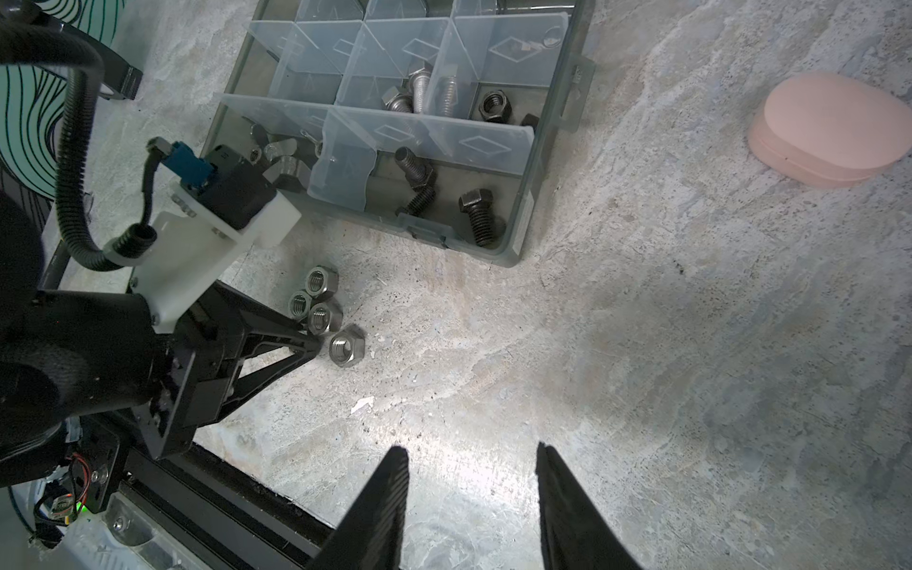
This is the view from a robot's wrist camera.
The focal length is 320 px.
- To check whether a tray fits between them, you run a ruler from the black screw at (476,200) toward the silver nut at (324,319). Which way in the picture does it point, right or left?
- left
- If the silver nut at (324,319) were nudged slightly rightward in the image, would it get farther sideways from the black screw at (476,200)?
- no
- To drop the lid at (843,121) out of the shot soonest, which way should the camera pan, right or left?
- left
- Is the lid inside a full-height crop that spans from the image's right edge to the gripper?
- yes
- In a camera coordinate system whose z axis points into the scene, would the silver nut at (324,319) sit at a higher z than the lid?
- yes
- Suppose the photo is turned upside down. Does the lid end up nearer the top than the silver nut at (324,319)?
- no
